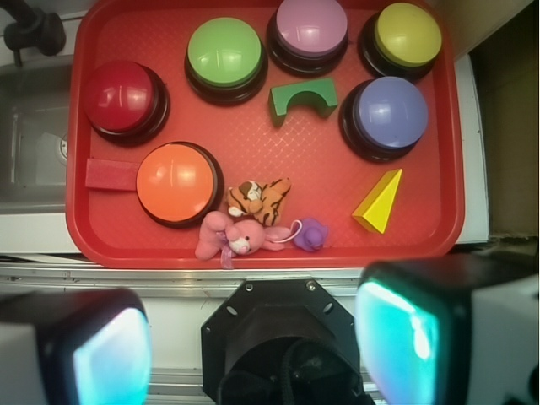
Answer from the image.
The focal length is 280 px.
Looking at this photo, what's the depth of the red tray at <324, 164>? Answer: The camera is 28.6 centimeters from the red tray at <324, 164>.
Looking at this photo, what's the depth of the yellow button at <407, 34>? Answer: The camera is 25.5 centimeters from the yellow button at <407, 34>.
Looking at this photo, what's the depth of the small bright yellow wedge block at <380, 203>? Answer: The camera is 25.6 centimeters from the small bright yellow wedge block at <380, 203>.
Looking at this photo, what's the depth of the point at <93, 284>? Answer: The camera is 27.9 centimeters from the point at <93, 284>.
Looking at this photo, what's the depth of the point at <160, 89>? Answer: The camera is 27.1 centimeters from the point at <160, 89>.
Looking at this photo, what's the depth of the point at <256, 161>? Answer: The camera is 28.5 centimeters from the point at <256, 161>.
